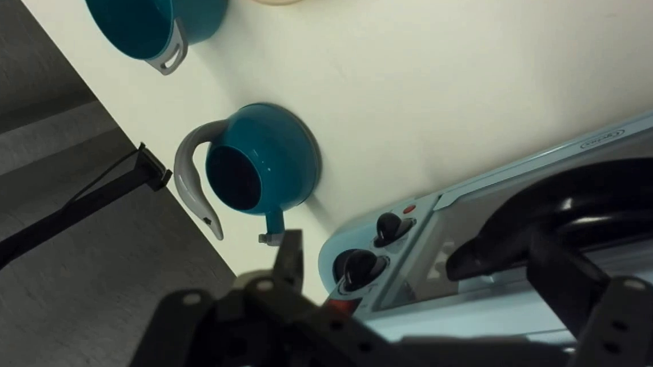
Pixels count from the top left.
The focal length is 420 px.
Prompt: I wonder if point (444, 254) is further away from the camera than the black door handle at pixel (592, 196). (Y/N)
Response: Y

Prompt: Give me the direct distance from point (624, 264) to the black door handle at pixel (592, 196). Roughly is fine. Use a full sentence.
Response: Point (624, 264) and the black door handle at pixel (592, 196) are 3 cm apart.

Prompt: Compute the depth difference, point (181, 269) minus point (619, 249). Roughly is fine. Use a full sentence.
Response: Seen from the camera, point (181, 269) lies further off than point (619, 249) by about 64 cm.

Prompt: Measure how far point (215, 90) and point (444, 254) are from each other. Roughly is fine. Use a full sentence.
Response: The actual distance between point (215, 90) and point (444, 254) is close to 33 cm.

